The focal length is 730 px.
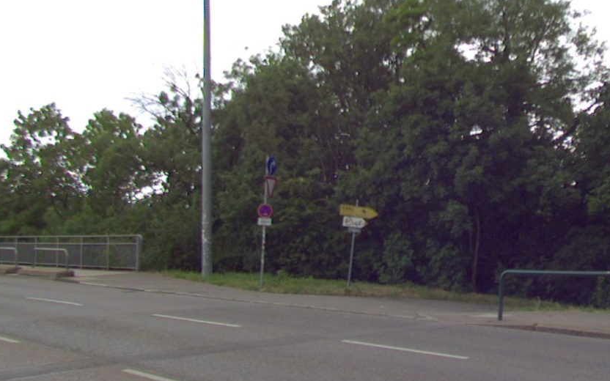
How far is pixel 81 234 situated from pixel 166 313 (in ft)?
63.3

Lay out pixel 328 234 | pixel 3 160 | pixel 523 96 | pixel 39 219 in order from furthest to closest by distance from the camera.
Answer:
pixel 3 160 > pixel 39 219 > pixel 328 234 > pixel 523 96

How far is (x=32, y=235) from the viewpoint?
40079 millimetres

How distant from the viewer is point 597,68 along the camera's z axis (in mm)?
25992

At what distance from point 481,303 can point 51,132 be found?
28809 mm

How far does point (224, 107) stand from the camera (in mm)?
32432

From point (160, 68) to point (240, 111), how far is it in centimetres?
663

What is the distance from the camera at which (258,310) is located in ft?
52.5

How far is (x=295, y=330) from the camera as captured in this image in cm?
1199

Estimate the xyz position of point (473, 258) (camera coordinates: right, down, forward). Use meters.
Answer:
(6.20, 2.42, 26.24)

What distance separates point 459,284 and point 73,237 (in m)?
19.1

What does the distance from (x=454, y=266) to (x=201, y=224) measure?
1148cm

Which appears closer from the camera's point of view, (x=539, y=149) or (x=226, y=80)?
(x=539, y=149)

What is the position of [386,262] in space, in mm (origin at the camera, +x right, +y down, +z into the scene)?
(3006, 2547, 26505)

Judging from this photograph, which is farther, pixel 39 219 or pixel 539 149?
pixel 39 219

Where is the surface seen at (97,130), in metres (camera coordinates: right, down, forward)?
(-11.57, -3.29, 44.15)

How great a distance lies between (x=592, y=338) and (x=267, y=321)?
5794 mm

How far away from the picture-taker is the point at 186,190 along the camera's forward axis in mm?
35234

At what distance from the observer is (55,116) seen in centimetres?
4294

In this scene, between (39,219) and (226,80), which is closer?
(226,80)

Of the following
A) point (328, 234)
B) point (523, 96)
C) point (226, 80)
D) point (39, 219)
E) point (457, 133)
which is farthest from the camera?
point (39, 219)

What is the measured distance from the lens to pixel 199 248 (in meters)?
29.4

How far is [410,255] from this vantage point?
85.1ft
